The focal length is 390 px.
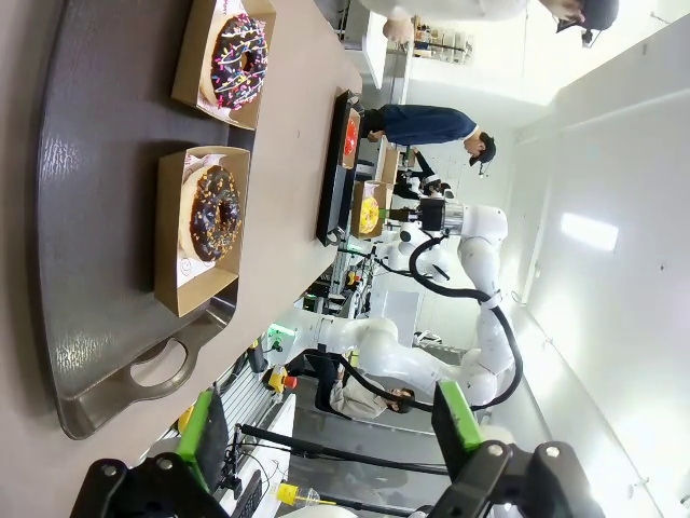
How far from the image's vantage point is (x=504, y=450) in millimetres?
91

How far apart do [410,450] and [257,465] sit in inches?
145.72

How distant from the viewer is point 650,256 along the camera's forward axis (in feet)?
6.546

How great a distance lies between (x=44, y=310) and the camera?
7.93 inches

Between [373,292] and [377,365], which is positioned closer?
[377,365]

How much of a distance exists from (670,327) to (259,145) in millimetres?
2423

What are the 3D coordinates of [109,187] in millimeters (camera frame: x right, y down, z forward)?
(-169, -59, 251)

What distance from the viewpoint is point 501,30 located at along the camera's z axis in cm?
369.6

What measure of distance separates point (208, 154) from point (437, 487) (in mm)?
4921

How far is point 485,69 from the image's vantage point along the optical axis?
13.015 feet

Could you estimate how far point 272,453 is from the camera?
1.164 meters

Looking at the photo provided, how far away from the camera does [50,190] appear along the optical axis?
0.194m

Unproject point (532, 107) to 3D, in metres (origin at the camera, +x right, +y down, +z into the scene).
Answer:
(2.321, -1.909, 4.024)

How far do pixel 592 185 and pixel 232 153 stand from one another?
3.539m

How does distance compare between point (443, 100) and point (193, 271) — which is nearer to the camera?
point (193, 271)

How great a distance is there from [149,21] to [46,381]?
0.277m

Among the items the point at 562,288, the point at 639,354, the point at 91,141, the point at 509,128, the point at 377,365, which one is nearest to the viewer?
the point at 91,141

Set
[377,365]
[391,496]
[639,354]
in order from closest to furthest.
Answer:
[377,365]
[639,354]
[391,496]

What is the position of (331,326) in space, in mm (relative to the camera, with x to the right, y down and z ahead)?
(-20, 179, 1172)

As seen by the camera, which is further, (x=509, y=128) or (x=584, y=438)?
(x=509, y=128)

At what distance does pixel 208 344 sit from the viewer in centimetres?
48.2

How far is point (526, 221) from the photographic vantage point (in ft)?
14.880

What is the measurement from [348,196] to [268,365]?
0.578 metres
